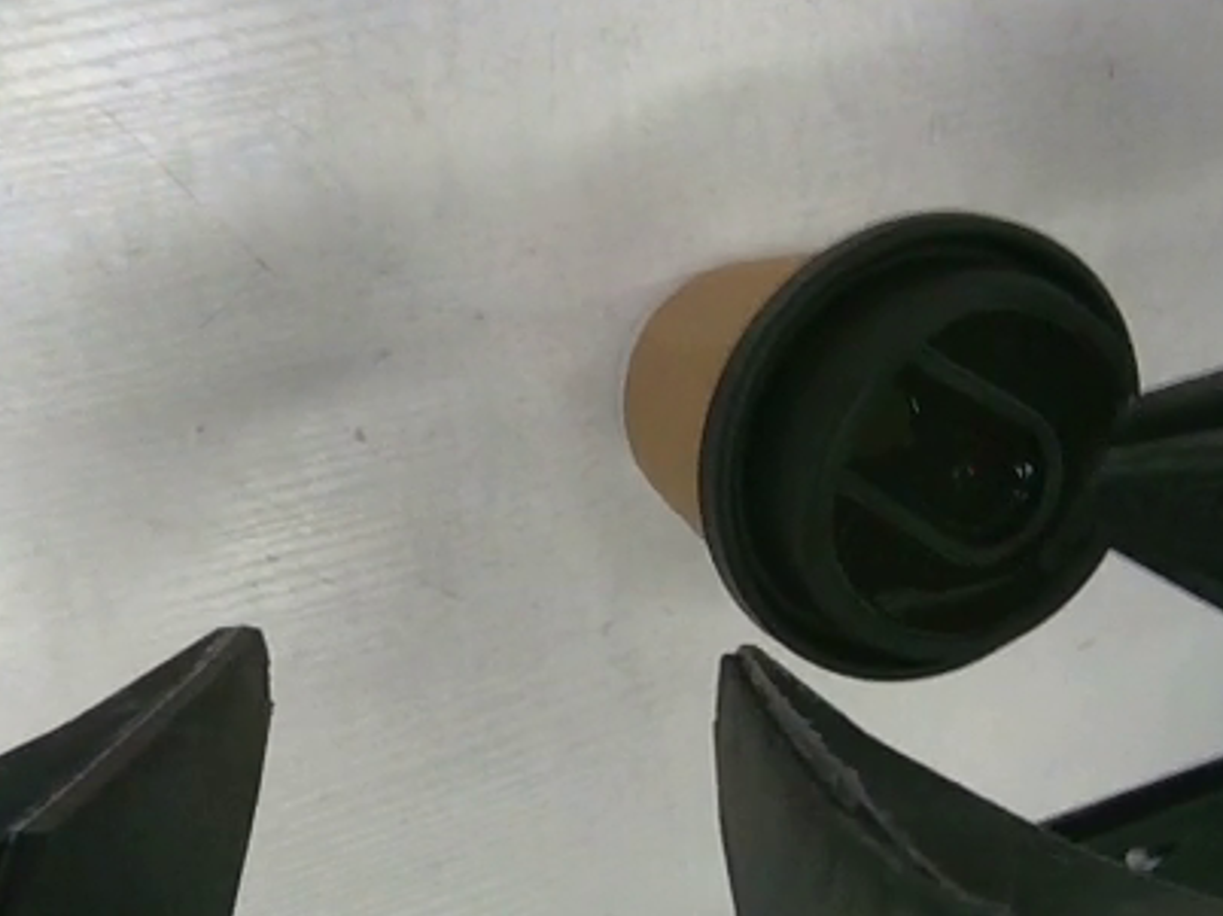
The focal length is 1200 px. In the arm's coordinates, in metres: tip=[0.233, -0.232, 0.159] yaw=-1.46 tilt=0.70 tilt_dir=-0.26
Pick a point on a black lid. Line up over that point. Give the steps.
Black lid: pixel (914, 409)
Where the gripper would land: (331, 459)
Error right in the image ≈ 0.088 m
Error up in the image ≈ 0.023 m
Image right, in the arm's axes = (cos(yaw), sin(yaw)) = (cos(-1.46), sin(-1.46)) = (0.111, -0.994)
Image up, in the arm's axes = (-sin(yaw), cos(yaw)) = (0.994, 0.111)
Move = error right * image right + error up * image up = 0.088 * (0.111, -0.994) + 0.023 * (0.994, 0.111) = (0.033, -0.085) m
Goal = tip + move = (0.233, -0.232) + (0.033, -0.085) = (0.266, -0.317) m
Length of the move = sqrt(0.033^2 + (-0.085)^2) = 0.091 m
Lined up already (within 0.02 m)? 0.091 >= 0.02, so no
